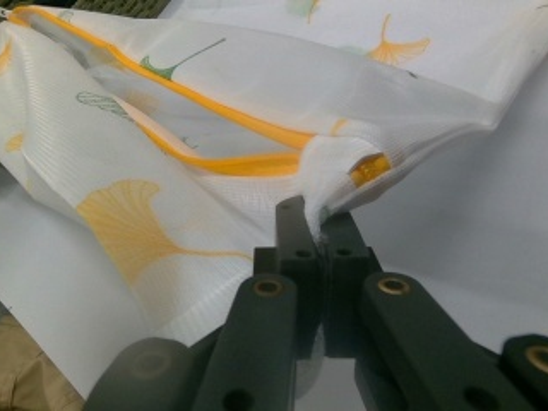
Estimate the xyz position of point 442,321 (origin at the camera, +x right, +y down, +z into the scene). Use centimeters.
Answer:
(2.7, 1.9, 6.0)

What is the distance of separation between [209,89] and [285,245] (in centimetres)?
13.8

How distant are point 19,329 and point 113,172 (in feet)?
0.958

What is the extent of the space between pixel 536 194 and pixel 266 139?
4.87 inches

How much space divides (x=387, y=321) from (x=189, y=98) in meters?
0.171

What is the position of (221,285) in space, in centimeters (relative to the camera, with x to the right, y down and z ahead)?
(-2.0, 3.0, 14.1)

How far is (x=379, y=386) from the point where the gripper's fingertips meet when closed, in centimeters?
5.4

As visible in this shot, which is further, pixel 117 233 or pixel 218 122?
pixel 218 122

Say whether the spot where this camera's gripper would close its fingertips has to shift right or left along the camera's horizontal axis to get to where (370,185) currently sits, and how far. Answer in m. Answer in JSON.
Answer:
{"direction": "right", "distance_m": 0.020}

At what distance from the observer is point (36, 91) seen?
7.75 inches

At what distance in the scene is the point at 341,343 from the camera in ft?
0.266

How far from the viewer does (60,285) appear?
28.1cm

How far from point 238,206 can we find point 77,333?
16.5 centimetres

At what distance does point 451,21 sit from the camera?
0.240m

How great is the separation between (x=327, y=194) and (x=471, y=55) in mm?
173

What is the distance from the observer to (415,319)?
6.1cm

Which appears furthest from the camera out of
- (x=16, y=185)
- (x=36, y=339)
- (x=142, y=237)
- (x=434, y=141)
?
(x=16, y=185)

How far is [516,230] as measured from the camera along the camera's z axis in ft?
0.522

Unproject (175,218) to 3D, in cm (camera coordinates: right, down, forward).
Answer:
(-4.4, 0.6, 16.6)

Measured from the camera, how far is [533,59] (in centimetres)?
19.2

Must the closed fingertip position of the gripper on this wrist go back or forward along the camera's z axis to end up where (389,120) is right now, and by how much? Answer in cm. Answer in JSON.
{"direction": "forward", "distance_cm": 3.5}

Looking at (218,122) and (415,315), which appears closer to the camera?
(415,315)

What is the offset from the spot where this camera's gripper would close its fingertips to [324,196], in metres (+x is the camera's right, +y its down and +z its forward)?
(0.005, -0.009, -0.006)

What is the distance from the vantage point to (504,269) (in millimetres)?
154

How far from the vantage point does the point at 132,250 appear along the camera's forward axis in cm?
16.1

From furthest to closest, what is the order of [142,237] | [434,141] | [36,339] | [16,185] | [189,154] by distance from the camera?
[16,185]
[36,339]
[189,154]
[142,237]
[434,141]

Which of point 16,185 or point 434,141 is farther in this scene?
point 16,185
